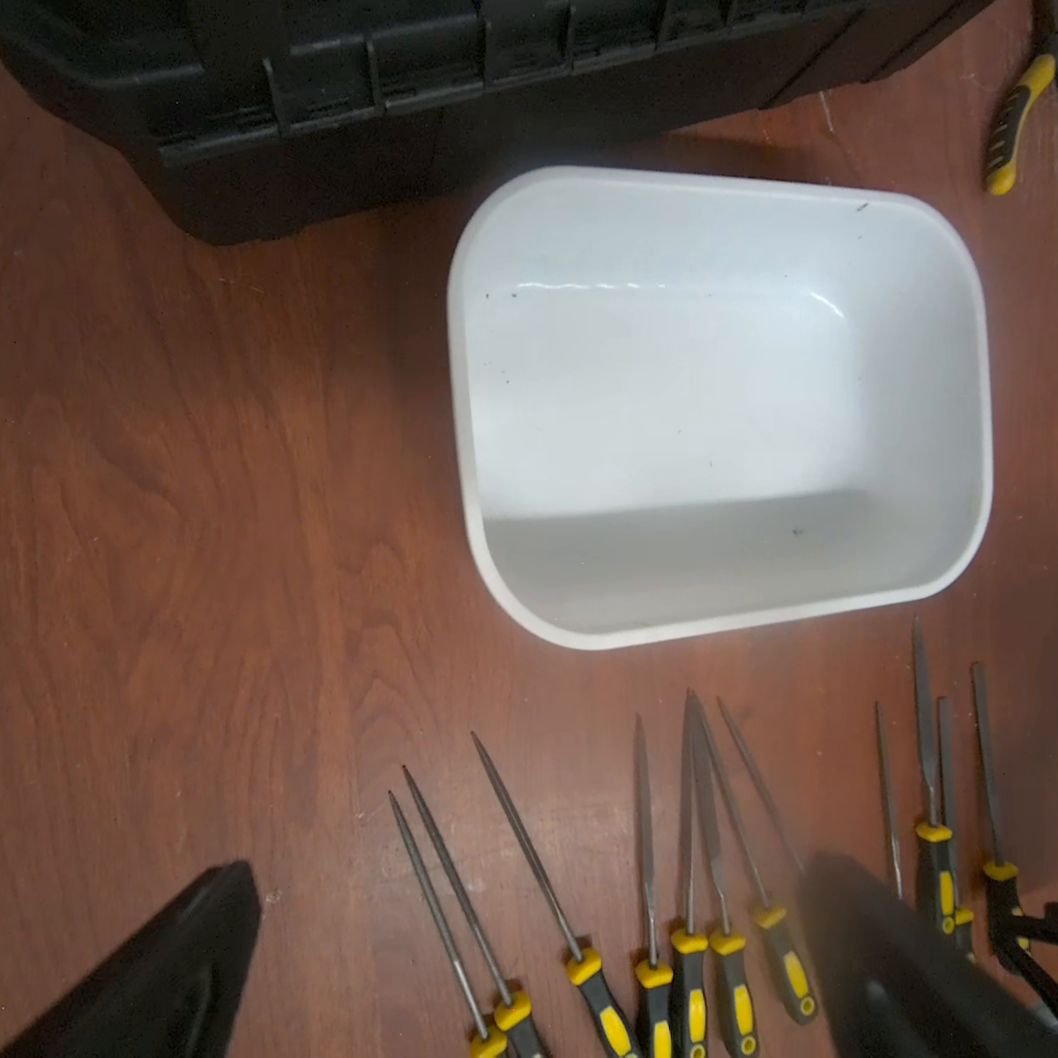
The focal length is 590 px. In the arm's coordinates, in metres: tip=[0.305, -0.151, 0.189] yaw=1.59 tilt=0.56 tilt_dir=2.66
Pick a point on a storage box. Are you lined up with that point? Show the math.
Storage box: at (710, 568)
Spot straight below the gripper: (419, 668)
Gap right in the image ~ 0.141 m
Gap up in the image ~ 0.041 m
Image right, in the arm's axes = (cos(yaw), sin(yaw)) = (cos(1.59), sin(1.59)) = (-0.019, 1.000)
Image up, in the arm's axes = (-sin(yaw), cos(yaw)) = (-1.000, -0.019)
Move = gap right * image right + gap up * image up = 0.141 * (-0.019, 1.000) + 0.041 * (-1.000, -0.019) = (-0.044, 0.140) m
Goal = tip + move = (0.305, -0.151) + (-0.044, 0.140) = (0.261, -0.011) m
Distance to move = sqrt((-0.044)**2 + 0.140**2) = 0.147 m
Lined up (within 0.02 m)? 0.147 >= 0.02, so no
